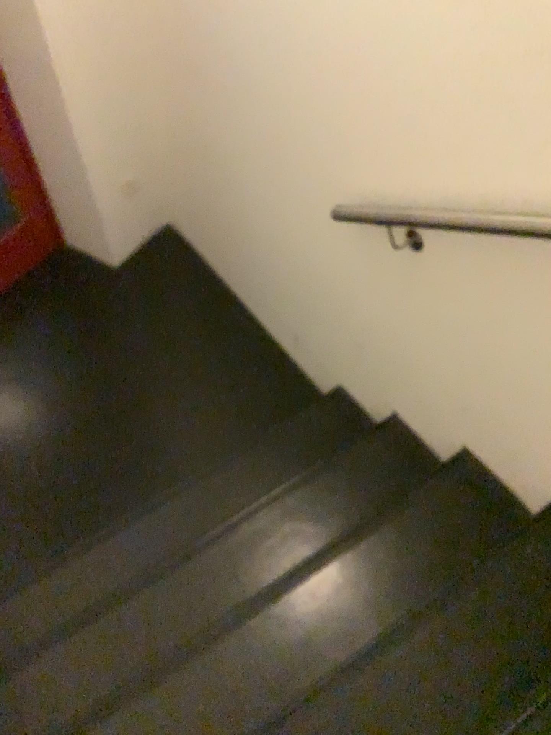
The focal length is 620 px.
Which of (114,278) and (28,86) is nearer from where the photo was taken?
(28,86)

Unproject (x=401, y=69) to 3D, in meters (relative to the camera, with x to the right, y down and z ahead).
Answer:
(0.26, -0.60, 1.27)

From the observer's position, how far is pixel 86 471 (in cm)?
232

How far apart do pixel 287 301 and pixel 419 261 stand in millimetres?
881

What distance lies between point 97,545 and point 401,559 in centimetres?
99

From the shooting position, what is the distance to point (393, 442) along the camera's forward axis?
78.6 inches

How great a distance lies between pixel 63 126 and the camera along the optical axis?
7.86 feet

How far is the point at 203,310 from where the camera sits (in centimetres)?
279

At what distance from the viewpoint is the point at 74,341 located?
8.82 ft

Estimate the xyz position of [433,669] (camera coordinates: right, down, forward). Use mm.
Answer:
(332, 645, 1297)

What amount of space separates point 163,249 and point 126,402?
2.84ft

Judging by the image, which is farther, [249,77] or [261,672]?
[249,77]

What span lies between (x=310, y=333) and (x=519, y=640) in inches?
50.7

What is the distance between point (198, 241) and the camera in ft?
9.57

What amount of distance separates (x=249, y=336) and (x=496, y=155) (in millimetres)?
1641

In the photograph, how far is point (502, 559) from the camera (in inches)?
56.9

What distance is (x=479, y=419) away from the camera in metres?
1.66

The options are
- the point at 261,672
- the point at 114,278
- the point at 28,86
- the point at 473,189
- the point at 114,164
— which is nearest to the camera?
the point at 473,189

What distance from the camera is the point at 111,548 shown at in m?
1.98

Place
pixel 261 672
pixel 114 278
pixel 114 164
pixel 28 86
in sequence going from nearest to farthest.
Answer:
pixel 261 672 < pixel 28 86 < pixel 114 164 < pixel 114 278

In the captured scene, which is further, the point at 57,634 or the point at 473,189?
the point at 57,634

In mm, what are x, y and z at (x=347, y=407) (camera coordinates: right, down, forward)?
(265, 173, 2254)

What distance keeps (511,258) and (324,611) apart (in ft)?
3.08
